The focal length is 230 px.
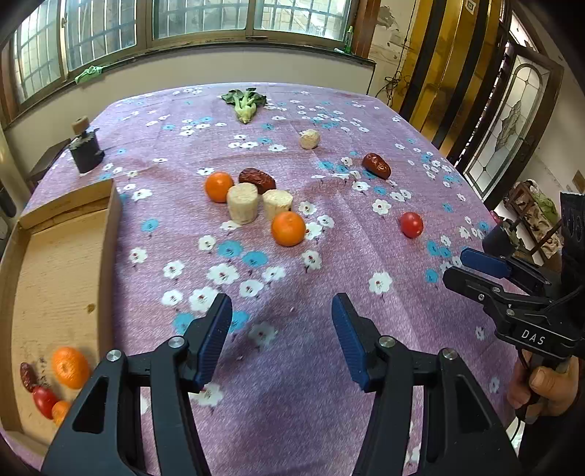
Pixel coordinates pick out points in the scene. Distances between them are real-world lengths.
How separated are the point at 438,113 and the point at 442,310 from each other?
1405 millimetres

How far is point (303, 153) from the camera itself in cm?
32.4

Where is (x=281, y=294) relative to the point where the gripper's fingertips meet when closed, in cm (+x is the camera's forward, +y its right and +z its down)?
(5.8, 0.0, 1.2)

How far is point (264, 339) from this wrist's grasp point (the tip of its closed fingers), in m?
0.056

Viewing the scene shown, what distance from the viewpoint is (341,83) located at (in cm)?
112.3

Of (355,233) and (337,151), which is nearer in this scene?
(355,233)

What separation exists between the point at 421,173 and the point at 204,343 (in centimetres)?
43.4

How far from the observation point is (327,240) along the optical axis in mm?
228

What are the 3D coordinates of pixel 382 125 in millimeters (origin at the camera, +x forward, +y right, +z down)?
(473, 256, -288)

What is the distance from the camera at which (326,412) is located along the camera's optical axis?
0.132 metres

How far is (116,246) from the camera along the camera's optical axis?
194mm

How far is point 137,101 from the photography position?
460 millimetres

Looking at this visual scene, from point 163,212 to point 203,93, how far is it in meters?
0.452

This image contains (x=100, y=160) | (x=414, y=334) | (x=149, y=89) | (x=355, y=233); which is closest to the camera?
(x=414, y=334)

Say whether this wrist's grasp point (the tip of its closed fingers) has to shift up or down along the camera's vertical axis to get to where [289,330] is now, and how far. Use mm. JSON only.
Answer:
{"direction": "down", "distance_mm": 38}

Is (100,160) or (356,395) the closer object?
(356,395)

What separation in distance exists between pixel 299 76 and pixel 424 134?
85.5cm

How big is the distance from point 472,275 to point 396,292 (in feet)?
0.293

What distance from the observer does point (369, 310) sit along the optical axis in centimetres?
18.9

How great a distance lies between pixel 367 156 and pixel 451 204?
0.183 meters

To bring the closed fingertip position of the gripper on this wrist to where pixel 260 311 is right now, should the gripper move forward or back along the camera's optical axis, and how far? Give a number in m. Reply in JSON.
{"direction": "forward", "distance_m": 0.047}

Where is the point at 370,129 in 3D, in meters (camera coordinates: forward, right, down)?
(0.440, 0.202, -0.252)

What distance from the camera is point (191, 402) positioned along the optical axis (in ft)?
0.411

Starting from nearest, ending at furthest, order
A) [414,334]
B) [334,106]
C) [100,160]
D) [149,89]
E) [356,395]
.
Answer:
1. [356,395]
2. [414,334]
3. [100,160]
4. [334,106]
5. [149,89]

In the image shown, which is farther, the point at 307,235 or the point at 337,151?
the point at 337,151

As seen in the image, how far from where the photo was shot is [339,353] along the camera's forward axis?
163 millimetres

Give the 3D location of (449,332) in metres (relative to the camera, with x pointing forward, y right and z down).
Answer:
(0.177, 0.180, 0.098)
